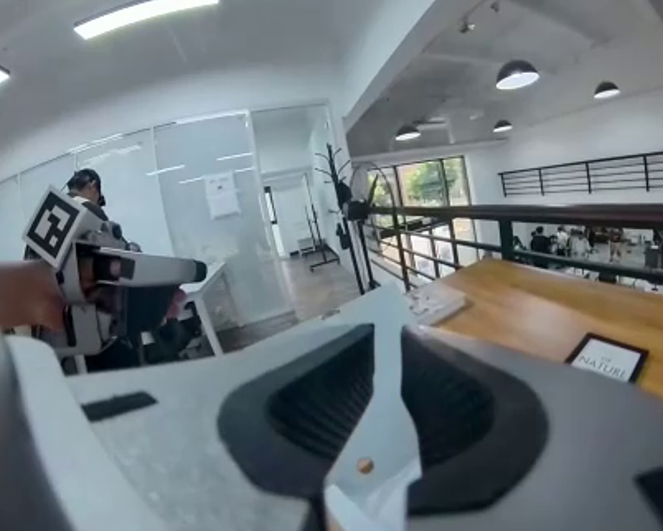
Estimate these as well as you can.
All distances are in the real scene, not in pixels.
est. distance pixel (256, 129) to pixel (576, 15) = 5.45 m
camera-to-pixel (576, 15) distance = 1.42 m
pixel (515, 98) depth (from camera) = 4.51 m
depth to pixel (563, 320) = 0.48 m
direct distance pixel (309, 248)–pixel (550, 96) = 7.19 m
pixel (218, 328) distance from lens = 2.96 m
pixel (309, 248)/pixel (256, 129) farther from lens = pixel (309, 248)
